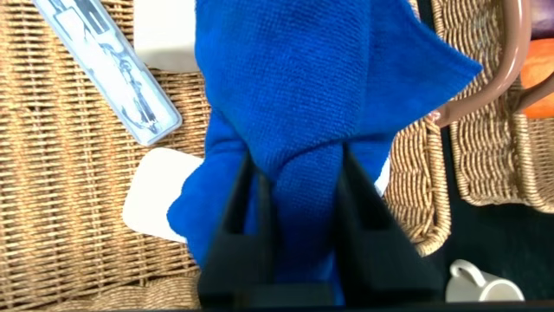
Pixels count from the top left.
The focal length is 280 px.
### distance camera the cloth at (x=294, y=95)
~8.2 cm

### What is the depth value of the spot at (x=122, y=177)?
~20.5 cm

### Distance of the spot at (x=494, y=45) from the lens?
~23.9 cm

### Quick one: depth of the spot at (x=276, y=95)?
~8.4 cm

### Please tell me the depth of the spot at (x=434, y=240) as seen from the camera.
~19.9 cm

